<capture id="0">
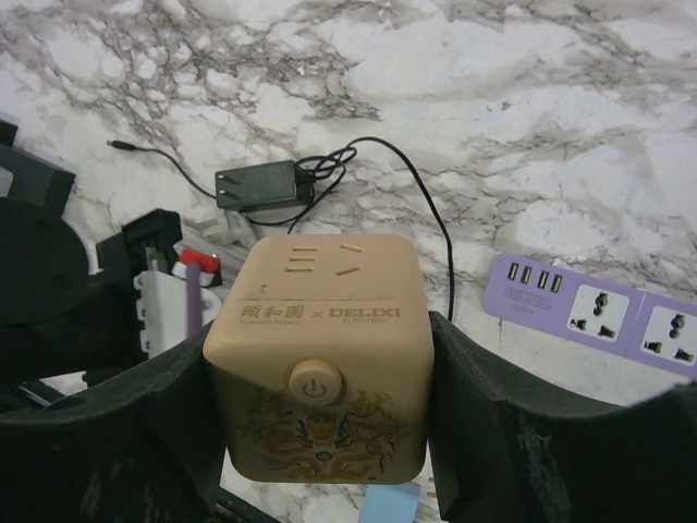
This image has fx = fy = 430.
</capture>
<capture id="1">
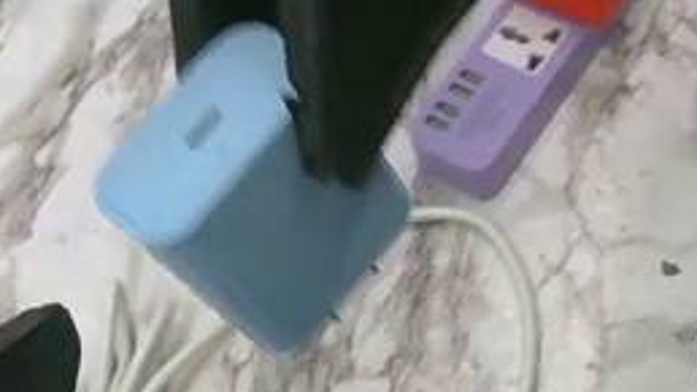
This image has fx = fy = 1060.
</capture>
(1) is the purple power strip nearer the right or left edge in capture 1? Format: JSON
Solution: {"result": "right"}
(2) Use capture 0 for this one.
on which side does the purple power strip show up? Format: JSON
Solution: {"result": "right"}
